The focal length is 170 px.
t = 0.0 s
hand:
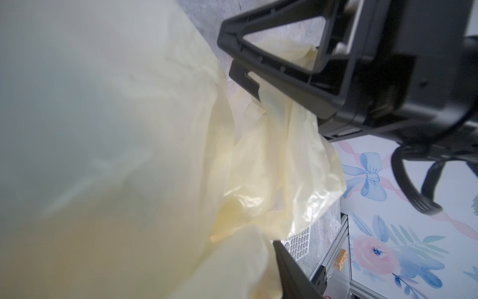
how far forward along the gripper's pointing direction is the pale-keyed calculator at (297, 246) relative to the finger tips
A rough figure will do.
Approximately 165 mm
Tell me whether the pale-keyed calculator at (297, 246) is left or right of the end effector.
Right
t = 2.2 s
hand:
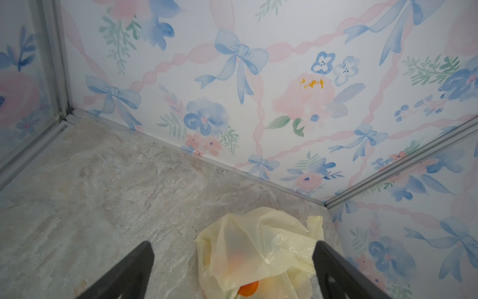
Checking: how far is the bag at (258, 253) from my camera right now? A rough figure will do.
Approximately 356 mm
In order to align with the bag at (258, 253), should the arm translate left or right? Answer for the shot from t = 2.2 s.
Right
